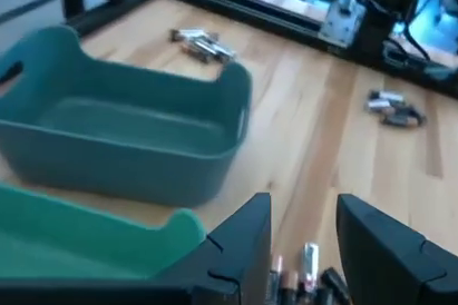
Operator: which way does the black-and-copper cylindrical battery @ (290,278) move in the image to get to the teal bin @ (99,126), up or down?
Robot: Up
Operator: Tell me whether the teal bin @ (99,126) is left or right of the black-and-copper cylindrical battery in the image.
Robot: Left
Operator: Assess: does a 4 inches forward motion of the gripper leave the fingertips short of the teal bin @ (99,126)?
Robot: Yes
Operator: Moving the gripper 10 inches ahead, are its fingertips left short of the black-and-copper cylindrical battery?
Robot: No
